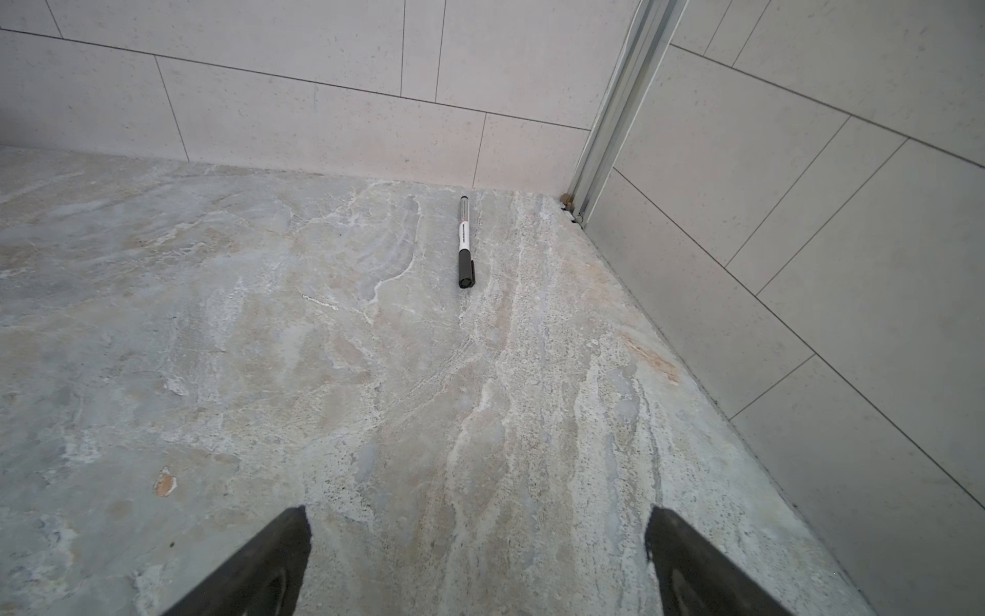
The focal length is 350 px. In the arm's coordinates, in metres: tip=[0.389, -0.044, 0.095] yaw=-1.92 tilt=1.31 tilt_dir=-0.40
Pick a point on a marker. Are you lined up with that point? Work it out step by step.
Marker: pixel (464, 243)
Spot straight below the gripper: (449, 591)
Error right in the picture ≈ -0.007 m, ignoring height (the point only appears right of the landing spot because of the viewpoint)
Error up in the picture ≈ 0.249 m
Picture right, in the arm's axes = (cos(yaw), sin(yaw)) = (cos(-1.92), sin(-1.92)) = (-0.342, -0.940)
Picture up, in the arm's axes = (-sin(yaw), cos(yaw)) = (0.940, -0.342)
Move = error right × picture right + error up × picture up = -0.007 × (-0.342, -0.940) + 0.249 × (0.940, -0.342) = (0.236, -0.079) m
New position = tip + move = (0.389, -0.044) + (0.236, -0.079) = (0.625, -0.123) m
Length of the move = √(0.236² + (-0.079)²) = 0.249 m
Lined up (within 0.02 m)? 0.249 ≥ 0.02, so no
